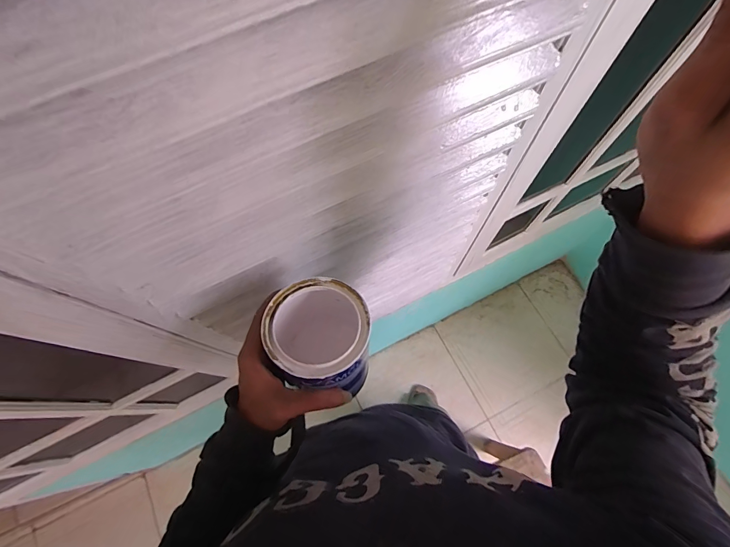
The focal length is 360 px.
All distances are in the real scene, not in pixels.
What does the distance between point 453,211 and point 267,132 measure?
0.323m

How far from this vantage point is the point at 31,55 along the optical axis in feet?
0.486

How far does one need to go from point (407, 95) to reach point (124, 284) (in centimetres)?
27.5

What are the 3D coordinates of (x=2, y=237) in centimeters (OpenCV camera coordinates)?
(-21.4, -2.1, 21.4)

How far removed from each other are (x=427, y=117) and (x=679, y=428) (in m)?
0.299

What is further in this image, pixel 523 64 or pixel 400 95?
pixel 523 64

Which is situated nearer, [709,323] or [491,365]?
[709,323]

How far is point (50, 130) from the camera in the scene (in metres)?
0.175

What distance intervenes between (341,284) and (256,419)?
152 millimetres

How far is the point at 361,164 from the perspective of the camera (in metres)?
0.310

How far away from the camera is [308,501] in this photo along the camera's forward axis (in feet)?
0.991

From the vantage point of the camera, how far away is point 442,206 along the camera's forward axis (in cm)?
46.5

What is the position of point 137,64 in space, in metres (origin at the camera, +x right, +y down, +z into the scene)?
(-0.105, -0.096, 0.166)

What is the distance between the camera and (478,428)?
131.6 centimetres

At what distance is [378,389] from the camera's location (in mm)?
1326

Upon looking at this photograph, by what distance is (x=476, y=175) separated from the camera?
0.432 m

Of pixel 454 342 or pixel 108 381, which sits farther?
pixel 454 342

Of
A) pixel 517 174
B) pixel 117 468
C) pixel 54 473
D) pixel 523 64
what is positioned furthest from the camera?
pixel 117 468

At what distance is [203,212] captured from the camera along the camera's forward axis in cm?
27.2

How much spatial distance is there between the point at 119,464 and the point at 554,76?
5.523ft

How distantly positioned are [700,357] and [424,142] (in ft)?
0.877

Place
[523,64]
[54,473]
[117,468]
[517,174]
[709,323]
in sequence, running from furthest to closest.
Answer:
1. [117,468]
2. [54,473]
3. [517,174]
4. [523,64]
5. [709,323]

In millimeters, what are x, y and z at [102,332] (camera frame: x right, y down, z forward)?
(-272, 61, 373)
